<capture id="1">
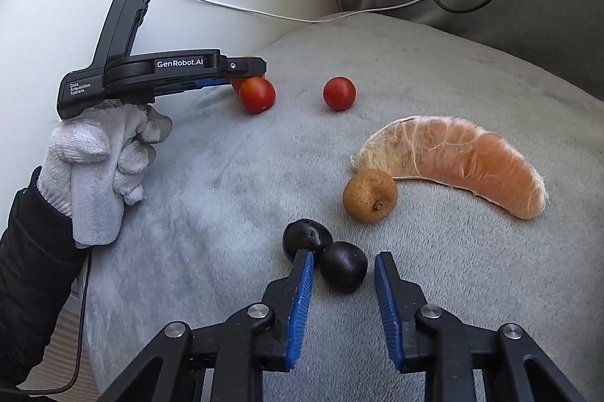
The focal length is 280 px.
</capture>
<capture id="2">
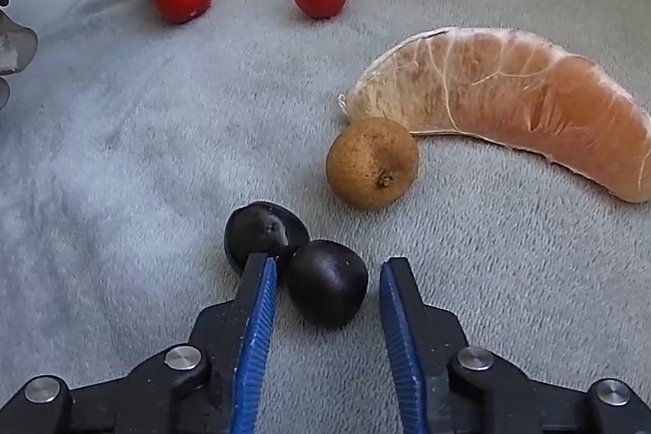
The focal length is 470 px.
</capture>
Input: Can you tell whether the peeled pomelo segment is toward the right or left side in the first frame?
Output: Right
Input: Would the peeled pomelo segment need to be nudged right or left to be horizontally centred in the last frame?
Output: Left
